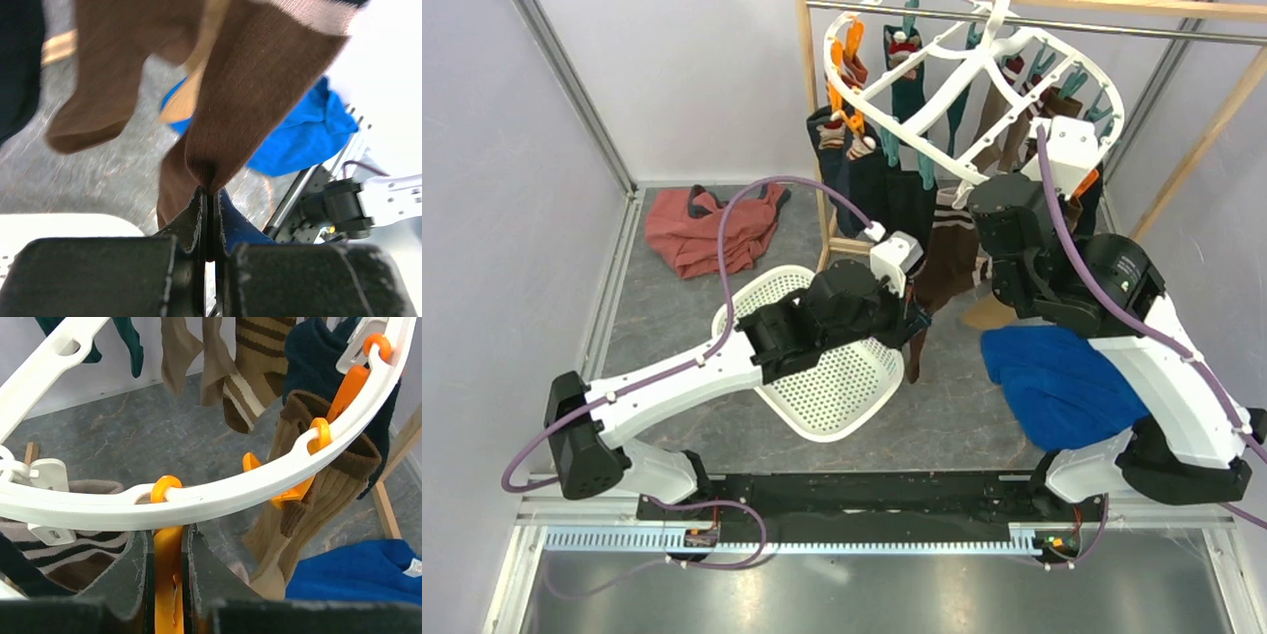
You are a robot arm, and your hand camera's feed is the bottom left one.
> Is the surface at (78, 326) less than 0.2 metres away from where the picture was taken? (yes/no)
Yes
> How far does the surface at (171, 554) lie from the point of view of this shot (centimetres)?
12.3 centimetres
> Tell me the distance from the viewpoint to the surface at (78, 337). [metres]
0.153 metres
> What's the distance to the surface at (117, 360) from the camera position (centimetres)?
71.3 centimetres
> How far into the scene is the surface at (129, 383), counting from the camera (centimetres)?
75.6 centimetres
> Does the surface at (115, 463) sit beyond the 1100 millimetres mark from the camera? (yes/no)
No
